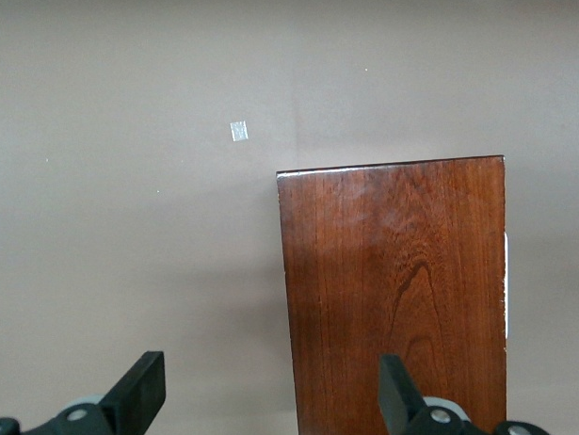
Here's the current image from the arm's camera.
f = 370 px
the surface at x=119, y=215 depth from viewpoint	23.7 inches
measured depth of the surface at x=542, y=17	23.2 inches
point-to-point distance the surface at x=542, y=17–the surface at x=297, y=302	24.1 inches
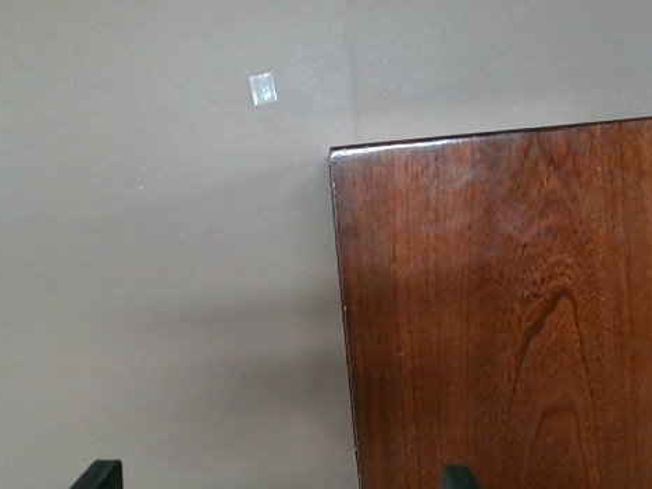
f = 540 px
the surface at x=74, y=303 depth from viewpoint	23.1 inches
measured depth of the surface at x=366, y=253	14.8 inches
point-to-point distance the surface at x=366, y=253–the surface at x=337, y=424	12.1 inches
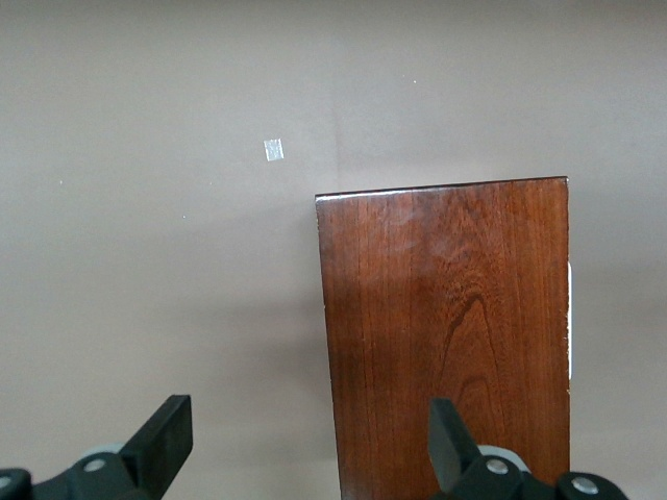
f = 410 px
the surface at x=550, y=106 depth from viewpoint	23.6 inches
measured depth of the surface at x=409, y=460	17.0 inches
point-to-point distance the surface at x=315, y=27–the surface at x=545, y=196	15.5 inches
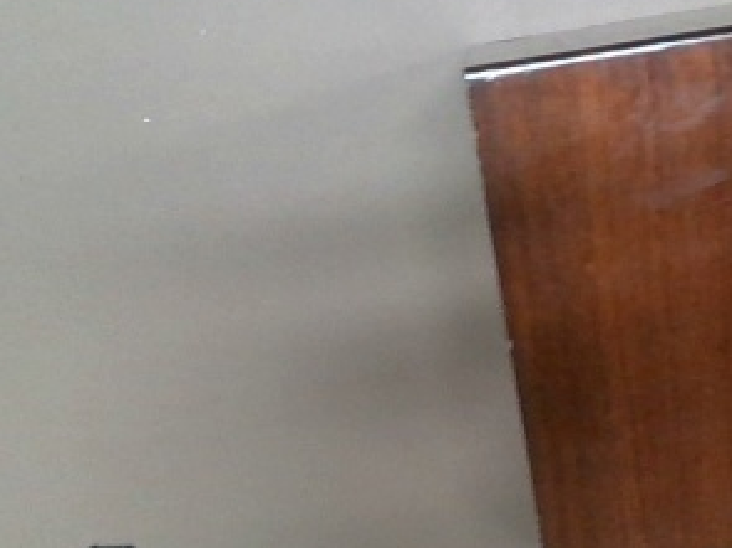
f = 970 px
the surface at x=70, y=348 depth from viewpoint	25.1 inches
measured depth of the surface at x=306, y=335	24.4 inches
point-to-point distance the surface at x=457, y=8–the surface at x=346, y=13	2.6 inches
